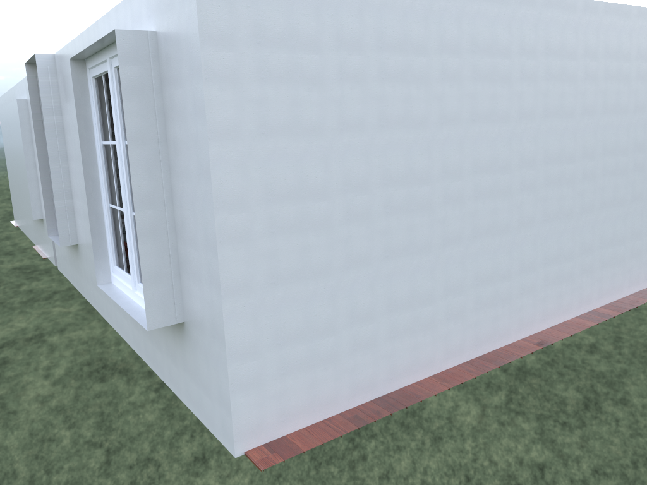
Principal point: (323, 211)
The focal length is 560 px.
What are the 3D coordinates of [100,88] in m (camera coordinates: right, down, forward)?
(-1.95, -1.08, 4.89)

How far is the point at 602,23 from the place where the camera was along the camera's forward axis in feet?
17.3

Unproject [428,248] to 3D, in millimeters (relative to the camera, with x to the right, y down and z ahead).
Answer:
(802, 284, 4264)

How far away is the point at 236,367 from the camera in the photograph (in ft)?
11.3

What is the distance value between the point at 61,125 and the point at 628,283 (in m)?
6.74

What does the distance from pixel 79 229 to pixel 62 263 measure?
1.87 metres

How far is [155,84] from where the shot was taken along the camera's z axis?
368 cm

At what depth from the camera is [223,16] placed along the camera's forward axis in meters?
3.16

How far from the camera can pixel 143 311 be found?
13.9 ft

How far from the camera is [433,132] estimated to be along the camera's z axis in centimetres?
417

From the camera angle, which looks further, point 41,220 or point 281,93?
point 41,220

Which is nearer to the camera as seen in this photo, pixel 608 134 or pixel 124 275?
pixel 124 275

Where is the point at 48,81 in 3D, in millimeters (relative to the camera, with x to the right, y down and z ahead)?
(-3264, -1548, 6652)

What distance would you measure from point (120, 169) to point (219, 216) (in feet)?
4.85

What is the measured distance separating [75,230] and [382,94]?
15.8 feet

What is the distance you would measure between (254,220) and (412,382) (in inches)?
75.3

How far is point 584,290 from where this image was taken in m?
5.55

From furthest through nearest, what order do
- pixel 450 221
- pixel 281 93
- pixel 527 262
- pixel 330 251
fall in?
pixel 527 262, pixel 450 221, pixel 330 251, pixel 281 93

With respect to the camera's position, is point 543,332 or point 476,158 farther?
point 543,332

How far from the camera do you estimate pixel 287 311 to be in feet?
11.8

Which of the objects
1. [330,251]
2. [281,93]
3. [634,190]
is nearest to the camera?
[281,93]

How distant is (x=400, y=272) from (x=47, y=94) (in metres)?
4.97

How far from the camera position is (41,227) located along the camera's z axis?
9.75 m
